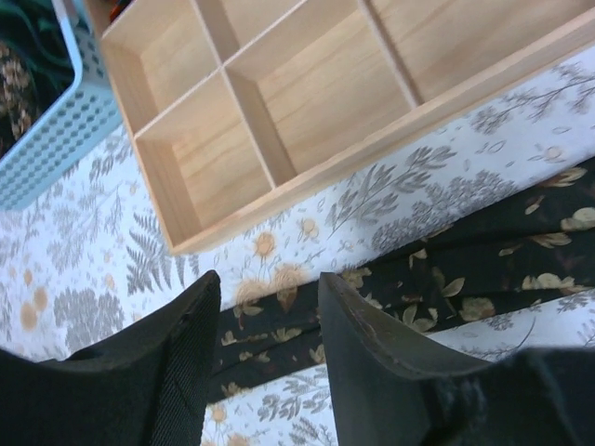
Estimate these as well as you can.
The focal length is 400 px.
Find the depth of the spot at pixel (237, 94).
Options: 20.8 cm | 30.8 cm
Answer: 30.8 cm
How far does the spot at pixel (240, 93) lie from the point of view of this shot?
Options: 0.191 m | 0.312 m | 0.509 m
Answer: 0.312 m
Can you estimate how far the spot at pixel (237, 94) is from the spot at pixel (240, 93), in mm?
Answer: 5 mm
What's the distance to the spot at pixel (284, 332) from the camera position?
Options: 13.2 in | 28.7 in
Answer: 13.2 in
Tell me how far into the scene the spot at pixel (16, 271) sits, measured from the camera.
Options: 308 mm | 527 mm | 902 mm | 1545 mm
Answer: 527 mm
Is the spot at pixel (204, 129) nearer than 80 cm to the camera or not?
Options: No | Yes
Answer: Yes
